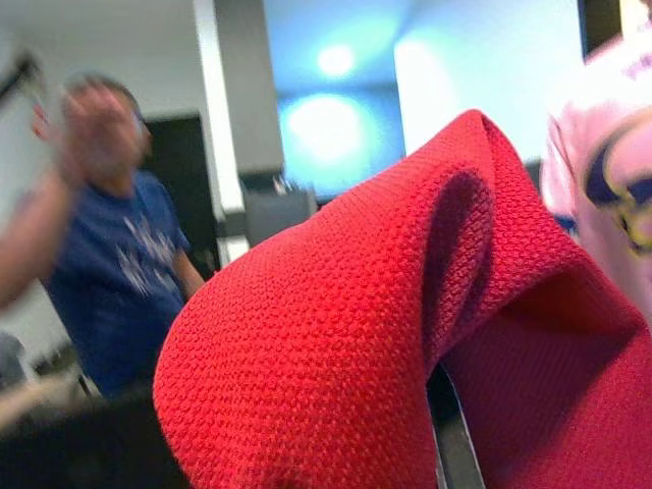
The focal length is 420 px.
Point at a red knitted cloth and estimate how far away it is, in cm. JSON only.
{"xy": [297, 362], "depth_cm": 5.6}
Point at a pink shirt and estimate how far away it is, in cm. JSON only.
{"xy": [596, 168], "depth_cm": 54.4}
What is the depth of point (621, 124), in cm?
51.3
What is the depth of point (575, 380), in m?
0.091
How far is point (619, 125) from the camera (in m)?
0.515
